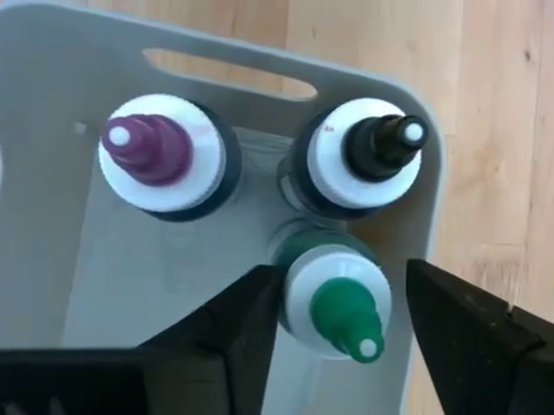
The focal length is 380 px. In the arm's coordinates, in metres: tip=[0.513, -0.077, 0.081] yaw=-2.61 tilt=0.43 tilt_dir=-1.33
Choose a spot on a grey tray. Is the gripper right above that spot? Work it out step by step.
Grey tray: at (16, 173)
Spot straight below the gripper: (343, 273)
Gap right in the picture ≈ -0.106 m
Gap up in the picture ≈ 0.030 m
Picture right, in the arm's axes = (cos(yaw), sin(yaw)) = (cos(-2.61), sin(-2.61)) = (-0.862, -0.507)
Picture up, in the arm's axes = (-sin(yaw), cos(yaw)) = (0.507, -0.862)
Move = gap right · picture right + gap up · picture up = -0.106 · (-0.862, -0.507) + 0.030 · (0.507, -0.862) = (0.107, 0.028) m
Target = tip + move = (0.513, -0.077) + (0.107, 0.028) = (0.620, -0.049) m
Length of the move = √(0.107² + 0.028²) = 0.111 m
Lined up (within 0.02 m)? 0.111 ≥ 0.02, so no
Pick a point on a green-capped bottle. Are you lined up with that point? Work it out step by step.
Green-capped bottle: at (334, 302)
Spot straight below the gripper: (343, 273)
Gap right in the picture ≈ -0.008 m
Gap up in the picture ≈ -0.003 m
Picture right, in the arm's axes = (cos(yaw), sin(yaw)) = (cos(-2.61), sin(-2.61)) = (-0.862, -0.507)
Picture up, in the arm's axes = (-sin(yaw), cos(yaw)) = (0.507, -0.862)
Move = gap right · picture right + gap up · picture up = -0.008 · (-0.862, -0.507) + (-0.003) · (0.507, -0.862) = (0.005, 0.007) m
Target = tip + move = (0.513, -0.077) + (0.005, 0.007) = (0.518, -0.070) m
Length of the move = √(0.005² + 0.007²) = 0.009 m
Lined up (within 0.02 m)? 0.009 < 0.02, so yes
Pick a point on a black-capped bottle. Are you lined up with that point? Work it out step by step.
Black-capped bottle: at (366, 156)
Spot straight below the gripper: (343, 273)
Gap right in the picture ≈ -0.002 m
Gap up in the picture ≈ 0.028 m
Picture right, in the arm's axes = (cos(yaw), sin(yaw)) = (cos(-2.61), sin(-2.61)) = (-0.862, -0.507)
Picture up, in the arm's axes = (-sin(yaw), cos(yaw)) = (0.507, -0.862)
Move = gap right · picture right + gap up · picture up = -0.002 · (-0.862, -0.507) + 0.028 · (0.507, -0.862) = (0.016, -0.023) m
Target = tip + move = (0.513, -0.077) + (0.016, -0.023) = (0.529, -0.100) m
Length of the move = √(0.016² + (-0.023)²) = 0.028 m
Lined up (within 0.02 m)? 0.028 ≥ 0.02, so no
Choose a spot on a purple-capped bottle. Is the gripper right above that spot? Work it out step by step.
Purple-capped bottle: at (159, 156)
Spot straight below the gripper: (343, 273)
Gap right in the picture ≈ -0.045 m
Gap up in the picture ≈ 0.026 m
Picture right, in the arm's axes = (cos(yaw), sin(yaw)) = (cos(-2.61), sin(-2.61)) = (-0.862, -0.507)
Picture up, in the arm's axes = (-sin(yaw), cos(yaw)) = (0.507, -0.862)
Move = gap right · picture right + gap up · picture up = -0.045 · (-0.862, -0.507) + 0.026 · (0.507, -0.862) = (0.052, 0.000) m
Target = tip + move = (0.513, -0.077) + (0.052, 0.000) = (0.565, -0.077) m
Length of the move = √(0.052² + 0.000²) = 0.052 m
Lined up (within 0.02 m)? 0.052 ≥ 0.02, so no
